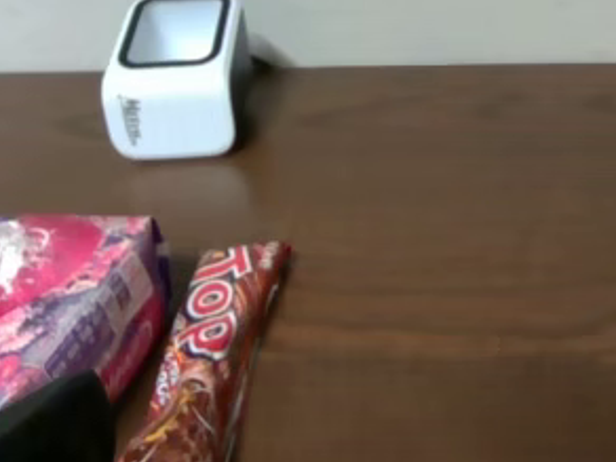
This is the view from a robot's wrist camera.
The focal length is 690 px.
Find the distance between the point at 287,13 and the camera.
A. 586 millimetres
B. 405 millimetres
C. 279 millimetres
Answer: A
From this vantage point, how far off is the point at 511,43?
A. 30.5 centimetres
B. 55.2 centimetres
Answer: B
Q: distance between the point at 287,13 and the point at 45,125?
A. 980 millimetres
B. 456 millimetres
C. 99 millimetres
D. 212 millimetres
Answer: D
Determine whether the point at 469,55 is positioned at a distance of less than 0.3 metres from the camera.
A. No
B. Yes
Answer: A
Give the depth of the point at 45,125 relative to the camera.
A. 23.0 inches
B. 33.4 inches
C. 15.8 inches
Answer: A
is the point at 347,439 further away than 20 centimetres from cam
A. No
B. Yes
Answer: B
